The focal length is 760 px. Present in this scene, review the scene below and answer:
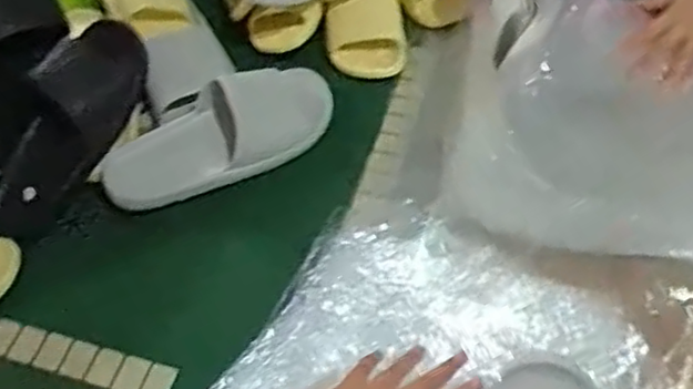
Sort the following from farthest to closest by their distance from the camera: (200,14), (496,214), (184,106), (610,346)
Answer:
(200,14), (184,106), (496,214), (610,346)

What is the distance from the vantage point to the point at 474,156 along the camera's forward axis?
34.21 inches

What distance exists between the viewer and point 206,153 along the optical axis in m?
0.87

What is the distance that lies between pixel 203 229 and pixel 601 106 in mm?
488

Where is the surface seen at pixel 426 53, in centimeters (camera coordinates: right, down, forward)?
(10.2, -17.9, 96.4)

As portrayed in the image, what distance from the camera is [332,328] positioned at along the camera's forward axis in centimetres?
74.0

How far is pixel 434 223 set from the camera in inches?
32.35

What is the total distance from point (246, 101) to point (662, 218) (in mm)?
477

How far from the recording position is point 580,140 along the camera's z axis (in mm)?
863

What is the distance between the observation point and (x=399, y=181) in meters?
0.88

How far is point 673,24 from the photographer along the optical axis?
0.92 metres

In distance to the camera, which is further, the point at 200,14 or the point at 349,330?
the point at 200,14

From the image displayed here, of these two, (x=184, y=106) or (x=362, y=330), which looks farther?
(x=184, y=106)

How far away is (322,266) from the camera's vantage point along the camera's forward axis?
0.79 meters

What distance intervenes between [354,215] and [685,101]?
0.43 metres

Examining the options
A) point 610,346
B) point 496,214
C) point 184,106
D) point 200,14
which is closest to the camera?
point 610,346

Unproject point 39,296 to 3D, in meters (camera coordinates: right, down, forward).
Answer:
(-0.325, 0.108, 0.804)

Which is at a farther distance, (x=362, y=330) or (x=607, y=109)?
(x=607, y=109)

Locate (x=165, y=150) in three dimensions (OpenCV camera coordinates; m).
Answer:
(-0.207, -0.051, 0.873)

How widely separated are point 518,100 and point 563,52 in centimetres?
9.6

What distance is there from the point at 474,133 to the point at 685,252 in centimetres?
26.7

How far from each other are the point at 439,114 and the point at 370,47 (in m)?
0.13

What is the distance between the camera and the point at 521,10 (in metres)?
0.79
